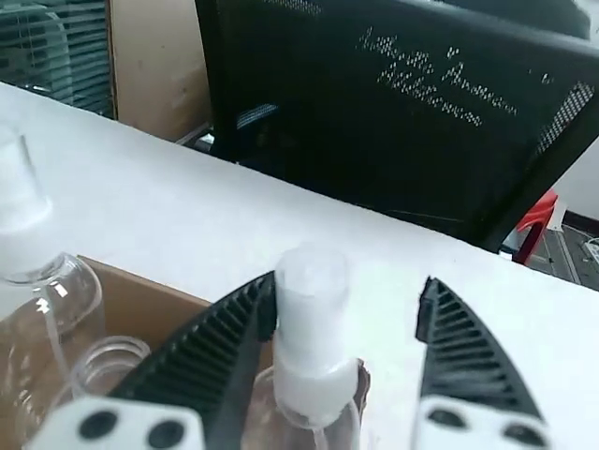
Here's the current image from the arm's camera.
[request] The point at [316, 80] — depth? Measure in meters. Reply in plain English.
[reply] Approximately 0.501 m.
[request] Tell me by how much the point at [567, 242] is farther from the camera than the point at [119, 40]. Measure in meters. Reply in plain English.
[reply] About 1.023 m further away.
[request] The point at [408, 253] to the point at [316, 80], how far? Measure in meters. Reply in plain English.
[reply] I'd say 0.245 m.
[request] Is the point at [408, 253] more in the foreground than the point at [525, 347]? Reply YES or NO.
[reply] NO
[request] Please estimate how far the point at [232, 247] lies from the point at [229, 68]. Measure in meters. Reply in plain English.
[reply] ~0.298 m
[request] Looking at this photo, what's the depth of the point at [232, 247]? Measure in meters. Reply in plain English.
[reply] Looks like 0.341 m.
